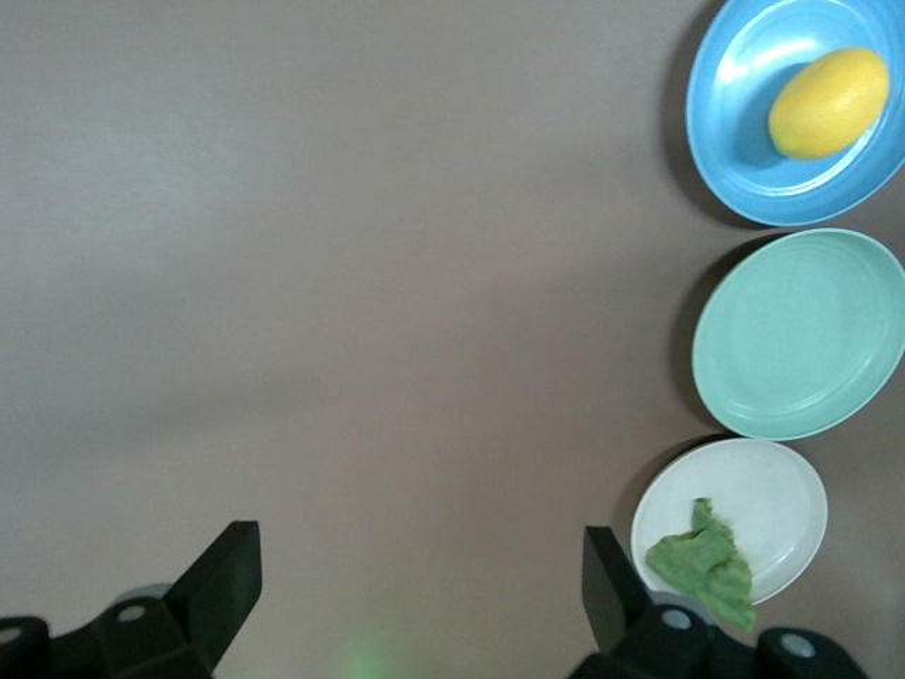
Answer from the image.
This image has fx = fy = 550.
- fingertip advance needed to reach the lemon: 23 cm
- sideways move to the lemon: right by 27 cm
